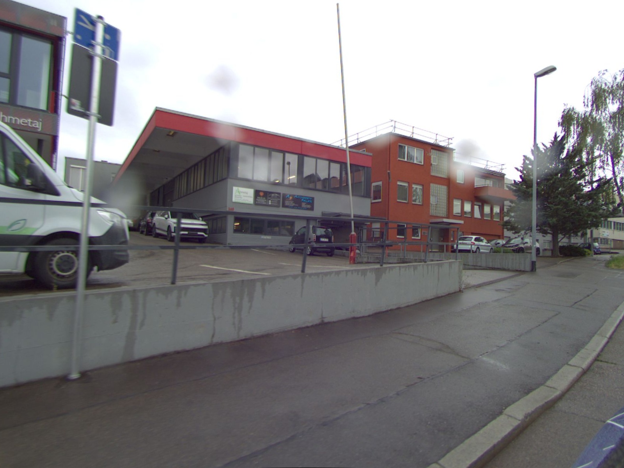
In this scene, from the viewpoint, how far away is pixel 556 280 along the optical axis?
1322 centimetres

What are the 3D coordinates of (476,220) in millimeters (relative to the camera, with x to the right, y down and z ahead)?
(17841, -1463, 42061)

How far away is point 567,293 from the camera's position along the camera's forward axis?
10.2 metres

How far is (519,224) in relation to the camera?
30669 millimetres

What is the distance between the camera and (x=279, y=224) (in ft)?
73.4

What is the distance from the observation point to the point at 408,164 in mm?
32581

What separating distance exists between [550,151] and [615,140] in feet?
11.9

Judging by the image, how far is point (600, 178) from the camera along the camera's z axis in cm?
2652

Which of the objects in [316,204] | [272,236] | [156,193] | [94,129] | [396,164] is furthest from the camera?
[156,193]

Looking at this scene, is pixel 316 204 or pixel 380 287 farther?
pixel 316 204

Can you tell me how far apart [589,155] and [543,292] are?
2555 centimetres

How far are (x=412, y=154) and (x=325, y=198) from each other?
520 inches

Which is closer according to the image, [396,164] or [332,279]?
[332,279]

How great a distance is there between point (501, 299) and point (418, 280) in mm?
2379

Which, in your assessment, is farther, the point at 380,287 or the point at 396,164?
the point at 396,164

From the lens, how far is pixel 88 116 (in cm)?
352

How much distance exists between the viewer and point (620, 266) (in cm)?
1953

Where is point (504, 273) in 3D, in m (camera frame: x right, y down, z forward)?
(7.28, 1.42, 14.69)

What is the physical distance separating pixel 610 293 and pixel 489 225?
1376 inches

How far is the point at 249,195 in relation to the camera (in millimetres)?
21230

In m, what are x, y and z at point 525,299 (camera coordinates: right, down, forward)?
(4.88, 1.43, 8.90)

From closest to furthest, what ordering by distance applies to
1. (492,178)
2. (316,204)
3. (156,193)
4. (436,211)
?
(316,204)
(436,211)
(156,193)
(492,178)

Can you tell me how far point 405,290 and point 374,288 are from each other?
1.05m
